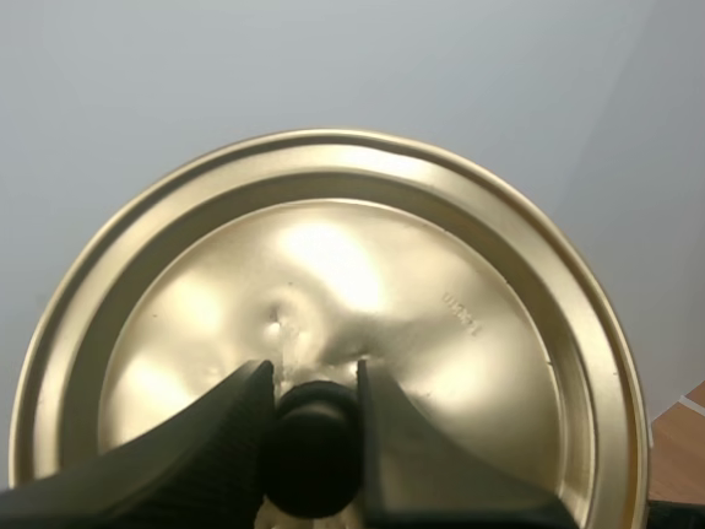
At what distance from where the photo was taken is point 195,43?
34.4 cm

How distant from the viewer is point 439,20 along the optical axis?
15.88 inches

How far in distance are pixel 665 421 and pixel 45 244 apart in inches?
29.03

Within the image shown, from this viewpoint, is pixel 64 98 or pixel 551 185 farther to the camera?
pixel 551 185

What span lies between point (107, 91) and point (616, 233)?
516 millimetres

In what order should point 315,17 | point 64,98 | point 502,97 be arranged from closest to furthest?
1. point 64,98
2. point 315,17
3. point 502,97

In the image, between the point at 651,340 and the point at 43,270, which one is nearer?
the point at 43,270

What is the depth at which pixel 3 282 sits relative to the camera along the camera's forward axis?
336mm

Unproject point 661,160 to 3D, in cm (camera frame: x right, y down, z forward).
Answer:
(34.9, -11.8, 52.4)

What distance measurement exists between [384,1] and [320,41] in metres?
0.07

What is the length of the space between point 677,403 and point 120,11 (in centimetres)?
77.4

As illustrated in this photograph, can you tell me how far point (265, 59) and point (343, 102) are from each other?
7.0 centimetres

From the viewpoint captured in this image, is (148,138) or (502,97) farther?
(502,97)

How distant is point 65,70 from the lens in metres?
0.32

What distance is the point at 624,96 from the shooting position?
48.6 cm

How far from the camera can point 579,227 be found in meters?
0.51

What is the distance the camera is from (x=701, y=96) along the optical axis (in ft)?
1.70

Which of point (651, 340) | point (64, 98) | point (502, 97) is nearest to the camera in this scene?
point (64, 98)

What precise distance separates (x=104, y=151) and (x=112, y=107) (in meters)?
0.03

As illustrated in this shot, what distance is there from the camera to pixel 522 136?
459 mm

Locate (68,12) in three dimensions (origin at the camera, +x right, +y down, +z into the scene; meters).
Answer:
(-0.186, -0.165, 0.313)

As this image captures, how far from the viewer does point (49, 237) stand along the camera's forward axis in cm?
34.0

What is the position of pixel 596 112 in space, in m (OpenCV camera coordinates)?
(0.251, -0.157, 0.480)
